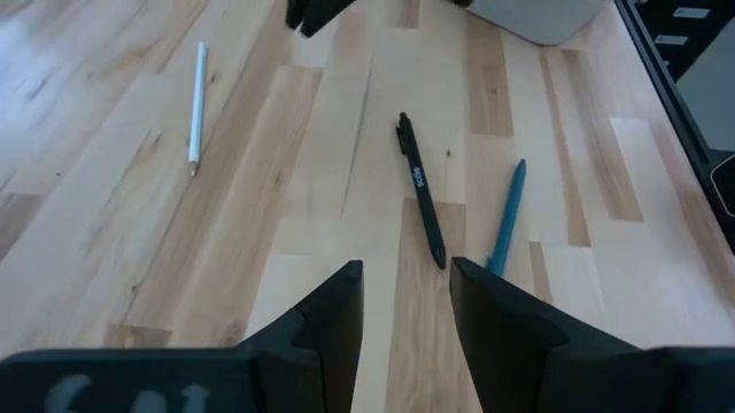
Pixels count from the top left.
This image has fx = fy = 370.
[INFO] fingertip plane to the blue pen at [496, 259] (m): 0.126
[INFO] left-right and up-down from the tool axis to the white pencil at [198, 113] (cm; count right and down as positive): [-16.6, -2.4]
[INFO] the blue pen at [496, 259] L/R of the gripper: right
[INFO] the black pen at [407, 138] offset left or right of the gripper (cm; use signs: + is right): 1.9
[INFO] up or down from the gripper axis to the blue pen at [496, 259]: down
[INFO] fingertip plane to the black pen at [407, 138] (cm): 21.3
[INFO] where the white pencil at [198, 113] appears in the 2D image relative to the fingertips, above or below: above
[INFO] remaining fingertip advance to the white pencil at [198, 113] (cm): 24.3
